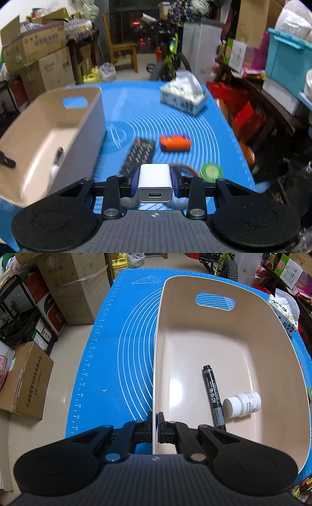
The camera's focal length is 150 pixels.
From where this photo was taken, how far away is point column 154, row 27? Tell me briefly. Its depth is about 39.7 inches.
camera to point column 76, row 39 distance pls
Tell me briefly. Approximately 34.4 inches.
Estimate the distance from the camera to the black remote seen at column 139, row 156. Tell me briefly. Estimated at 11.5 inches.
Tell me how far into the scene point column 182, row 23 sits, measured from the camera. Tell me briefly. About 54.2 inches.
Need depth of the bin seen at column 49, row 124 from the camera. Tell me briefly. I'd say 13.5 inches.
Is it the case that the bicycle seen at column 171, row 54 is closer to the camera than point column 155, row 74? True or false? False
